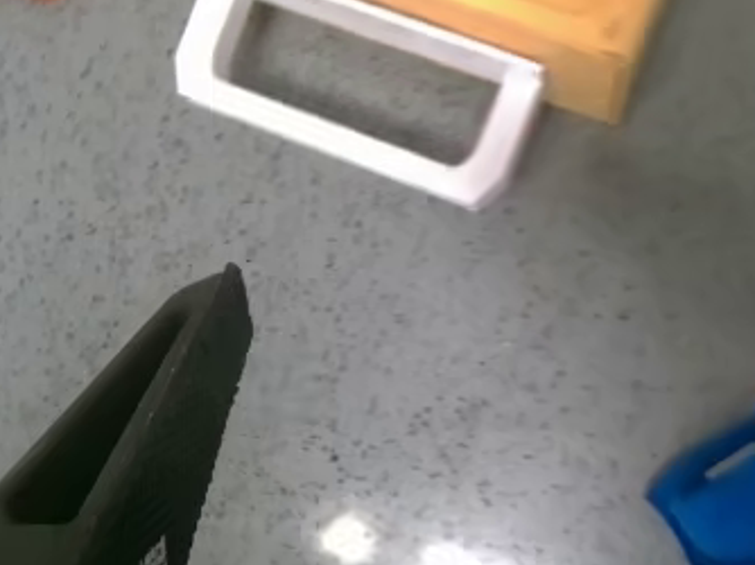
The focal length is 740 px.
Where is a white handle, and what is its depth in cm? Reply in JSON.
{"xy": [466, 181], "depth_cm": 28.3}
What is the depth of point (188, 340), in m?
0.103
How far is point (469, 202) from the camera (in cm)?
28.4
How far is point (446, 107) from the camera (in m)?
0.329
